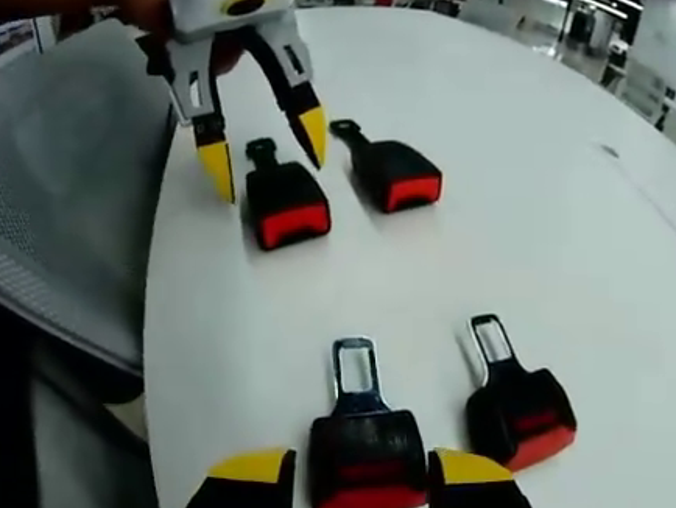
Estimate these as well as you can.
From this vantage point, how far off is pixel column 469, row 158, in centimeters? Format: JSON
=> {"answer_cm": 31.1}
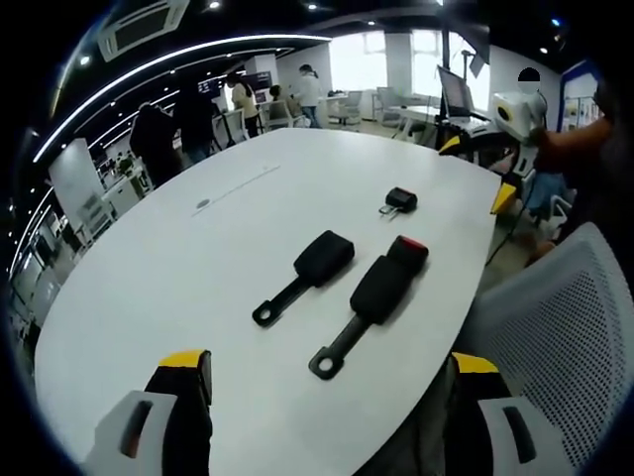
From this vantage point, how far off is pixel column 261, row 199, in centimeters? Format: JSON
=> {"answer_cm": 43.6}
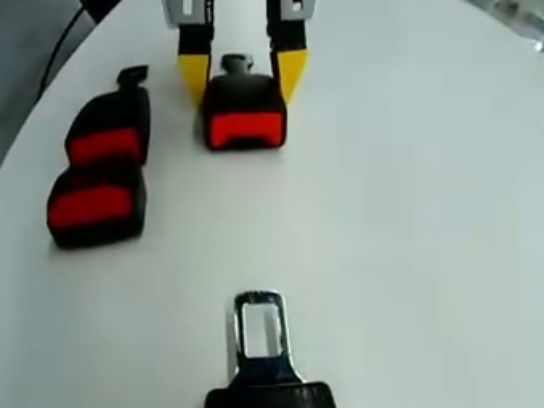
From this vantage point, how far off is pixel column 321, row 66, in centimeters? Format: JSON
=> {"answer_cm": 32.3}
